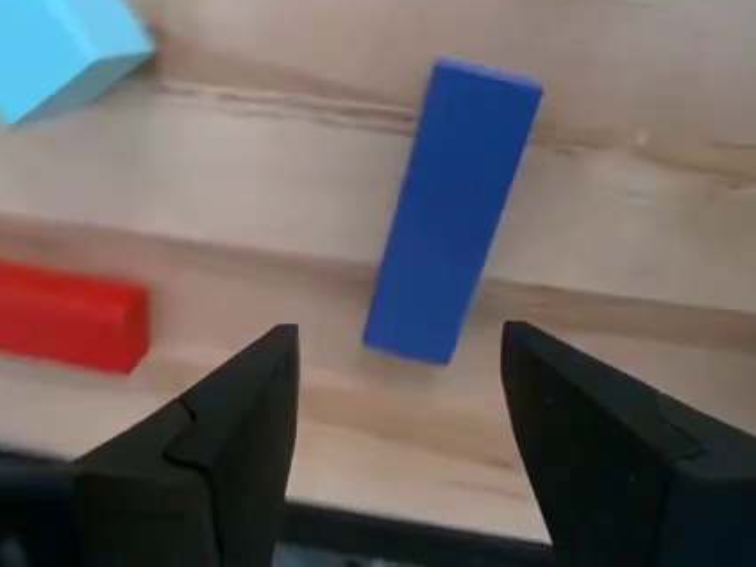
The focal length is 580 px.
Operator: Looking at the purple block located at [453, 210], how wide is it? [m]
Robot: roughly 0.026 m
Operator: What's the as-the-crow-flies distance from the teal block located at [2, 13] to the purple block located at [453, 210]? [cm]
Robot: Around 11.1 cm.
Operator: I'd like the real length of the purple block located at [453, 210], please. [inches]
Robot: Maybe 3.2 in.
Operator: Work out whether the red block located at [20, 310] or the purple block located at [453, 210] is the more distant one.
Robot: The red block is farther.
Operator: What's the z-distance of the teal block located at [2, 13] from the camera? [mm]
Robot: About 121 mm.
